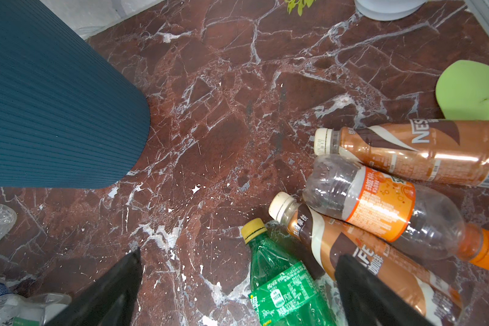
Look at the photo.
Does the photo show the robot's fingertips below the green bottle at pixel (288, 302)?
no

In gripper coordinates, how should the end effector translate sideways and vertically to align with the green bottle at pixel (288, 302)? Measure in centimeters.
right by 5 cm / down by 13 cm

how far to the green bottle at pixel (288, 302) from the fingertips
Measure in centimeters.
15 cm

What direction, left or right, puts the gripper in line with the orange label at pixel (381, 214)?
right

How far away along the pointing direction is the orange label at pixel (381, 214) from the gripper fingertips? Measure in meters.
0.08 m

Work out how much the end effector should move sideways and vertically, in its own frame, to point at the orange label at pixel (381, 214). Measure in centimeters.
right by 13 cm / down by 5 cm

